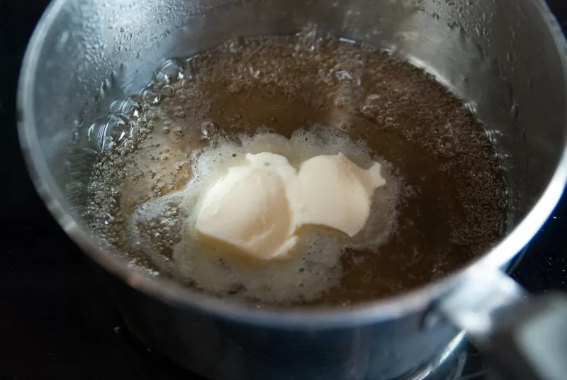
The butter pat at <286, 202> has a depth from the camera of 28.5 centimeters.
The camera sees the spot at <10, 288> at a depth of 28.0 centimeters.
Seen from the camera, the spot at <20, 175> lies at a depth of 30.6 centimeters.
